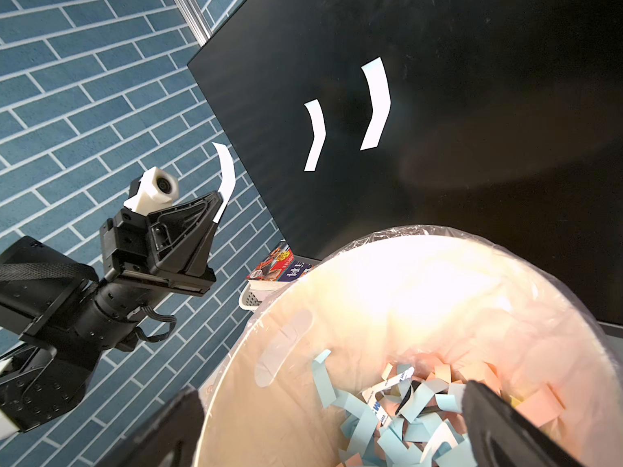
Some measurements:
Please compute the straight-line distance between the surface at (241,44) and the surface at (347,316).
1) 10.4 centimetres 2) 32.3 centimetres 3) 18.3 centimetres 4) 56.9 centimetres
2) 32.3 centimetres
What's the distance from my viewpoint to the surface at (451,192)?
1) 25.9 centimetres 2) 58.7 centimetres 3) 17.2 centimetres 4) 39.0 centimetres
1) 25.9 centimetres
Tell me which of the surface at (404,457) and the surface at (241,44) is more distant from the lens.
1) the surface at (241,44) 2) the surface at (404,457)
1) the surface at (241,44)
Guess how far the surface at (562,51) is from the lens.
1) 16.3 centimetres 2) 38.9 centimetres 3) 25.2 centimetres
1) 16.3 centimetres
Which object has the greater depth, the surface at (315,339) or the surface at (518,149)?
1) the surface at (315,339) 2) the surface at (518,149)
1) the surface at (315,339)
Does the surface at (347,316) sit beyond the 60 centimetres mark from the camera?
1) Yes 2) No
2) No
